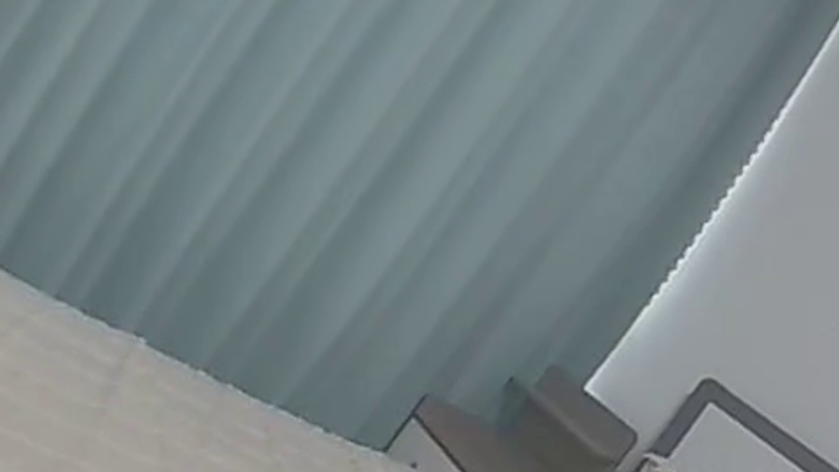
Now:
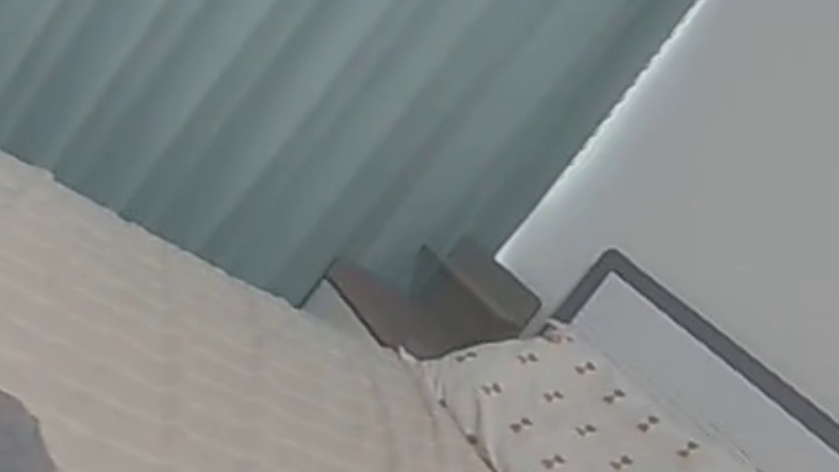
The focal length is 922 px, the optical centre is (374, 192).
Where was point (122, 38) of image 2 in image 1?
[205, 188]
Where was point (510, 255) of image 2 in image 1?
[600, 385]
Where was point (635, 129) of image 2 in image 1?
[722, 250]
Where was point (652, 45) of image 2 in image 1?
[735, 162]
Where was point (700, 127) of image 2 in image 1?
[792, 247]
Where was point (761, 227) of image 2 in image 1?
out of view
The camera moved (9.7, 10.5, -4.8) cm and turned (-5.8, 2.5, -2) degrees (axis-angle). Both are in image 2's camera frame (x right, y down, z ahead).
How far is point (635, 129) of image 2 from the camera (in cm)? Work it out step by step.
In image 1: (722, 250)
Lens distortion: too large to triangulate
Depth ≈ 221.1 cm
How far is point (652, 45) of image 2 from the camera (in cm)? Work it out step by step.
In image 1: (735, 162)
Lens distortion: too large to triangulate
Depth ≈ 227.3 cm
